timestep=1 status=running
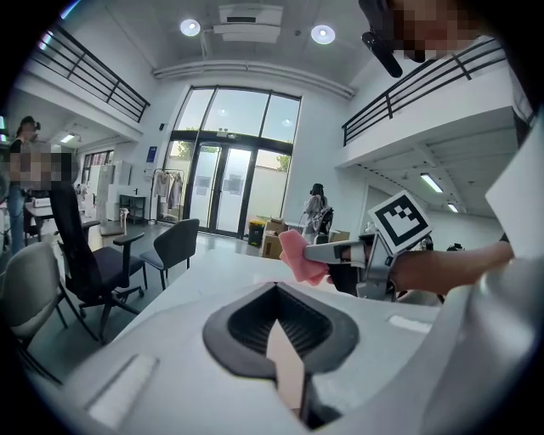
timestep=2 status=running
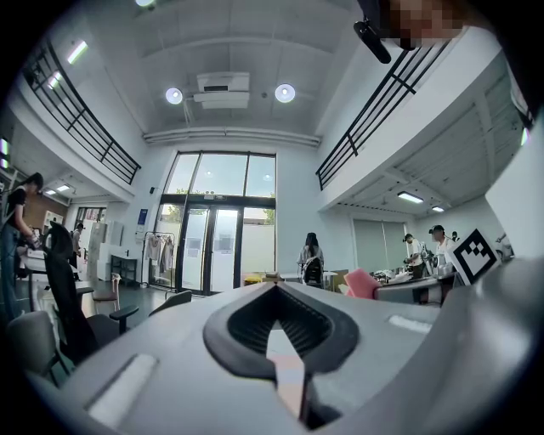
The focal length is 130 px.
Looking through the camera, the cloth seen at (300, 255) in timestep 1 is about 0.2 metres away.
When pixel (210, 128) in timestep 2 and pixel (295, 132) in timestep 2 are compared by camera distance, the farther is pixel (295, 132) in timestep 2.
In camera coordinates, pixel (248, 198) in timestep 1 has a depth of 3.1 metres.
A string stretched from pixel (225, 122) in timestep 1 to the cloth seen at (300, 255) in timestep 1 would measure 3.9 metres.
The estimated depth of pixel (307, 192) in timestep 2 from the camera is 3.5 metres.
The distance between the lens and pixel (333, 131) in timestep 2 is 2.9 metres.
